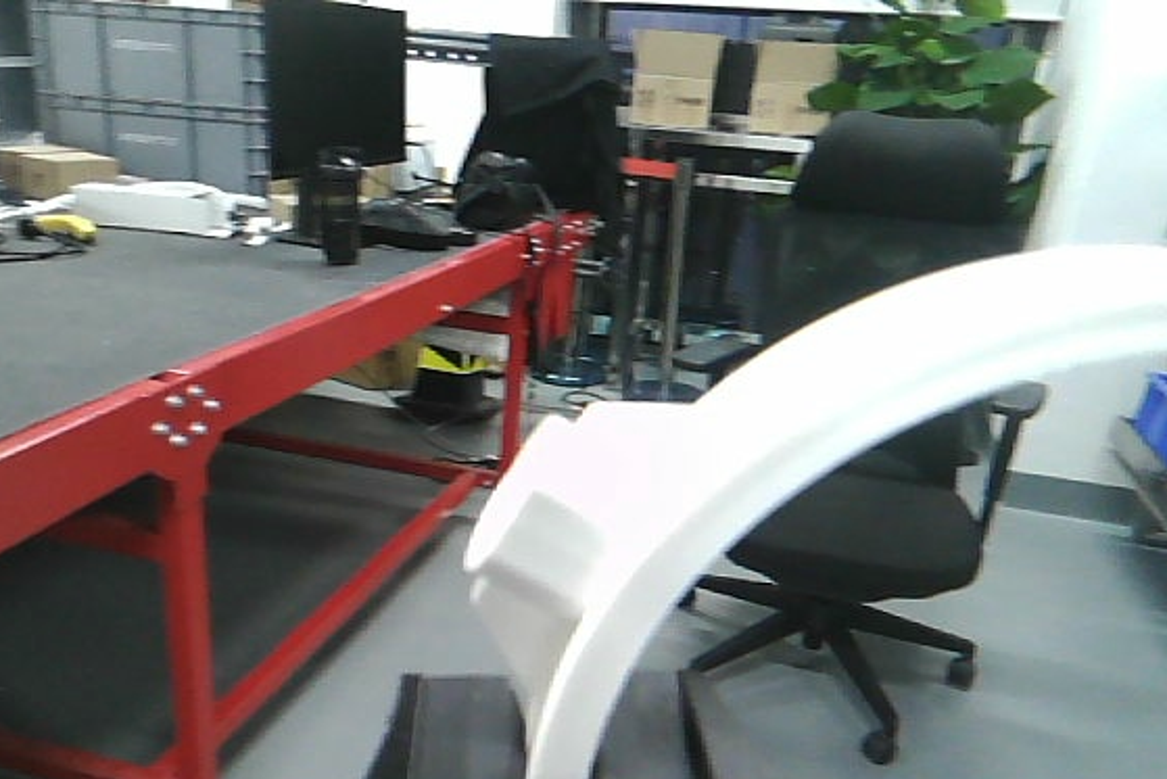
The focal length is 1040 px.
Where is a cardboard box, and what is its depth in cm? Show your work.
Pixel: (677, 63)
Endpoints: (632, 75), (713, 81)
Span in pixels = sqrt((713 - 632)**2 + (81 - 75)**2) = 81 px
Actual span ~ 27.5 cm
Distance = focal length * actual span / span in pixels = 1040 * 27.5 / 81 = 353.1 cm
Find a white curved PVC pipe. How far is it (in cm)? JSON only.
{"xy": [616, 506], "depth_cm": 9.5}
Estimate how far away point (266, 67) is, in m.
1.812
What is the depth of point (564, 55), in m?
2.536
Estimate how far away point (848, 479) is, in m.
2.064
